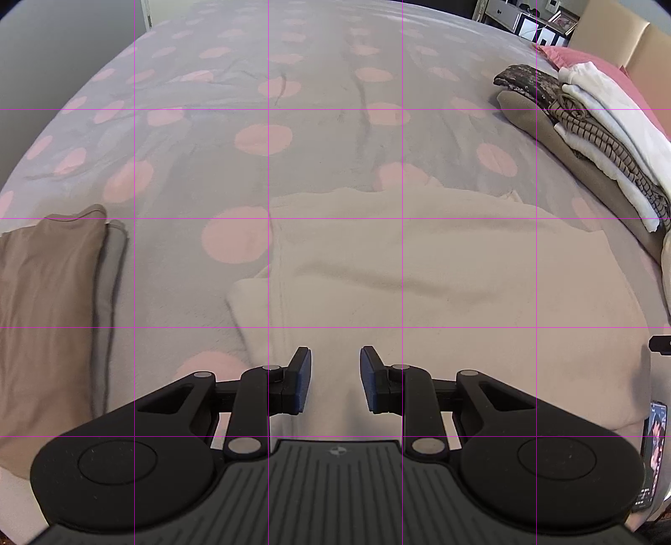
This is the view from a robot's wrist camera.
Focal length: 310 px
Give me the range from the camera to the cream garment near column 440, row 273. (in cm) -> 27.8
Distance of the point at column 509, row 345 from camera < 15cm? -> No
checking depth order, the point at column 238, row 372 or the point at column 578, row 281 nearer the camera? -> point at column 238, row 372
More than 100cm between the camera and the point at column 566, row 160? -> No
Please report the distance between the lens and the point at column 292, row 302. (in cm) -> 25.2
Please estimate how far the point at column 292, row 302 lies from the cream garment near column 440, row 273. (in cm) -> 13.5
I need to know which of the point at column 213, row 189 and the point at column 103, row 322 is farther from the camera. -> point at column 213, row 189
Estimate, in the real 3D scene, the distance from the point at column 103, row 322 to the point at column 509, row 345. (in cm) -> 37.0
